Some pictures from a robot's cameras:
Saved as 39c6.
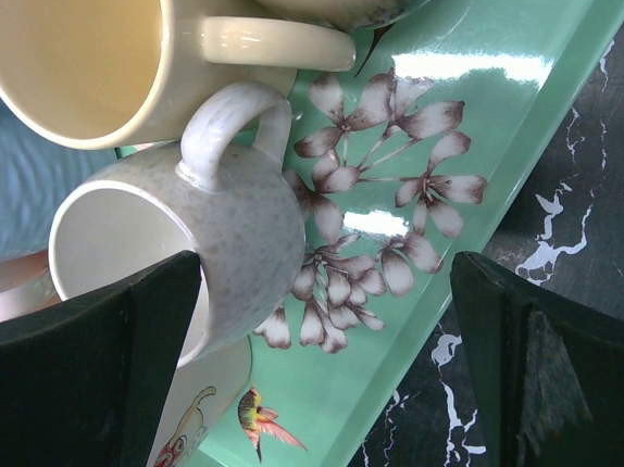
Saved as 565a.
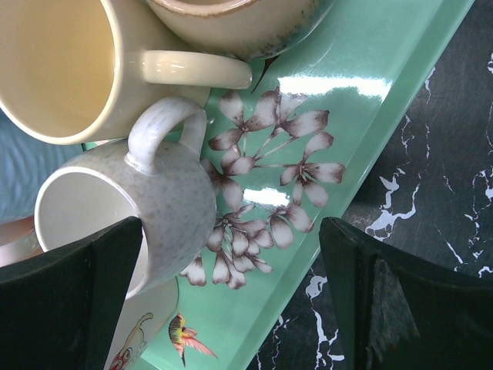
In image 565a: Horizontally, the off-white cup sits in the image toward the left.
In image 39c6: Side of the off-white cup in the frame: left.
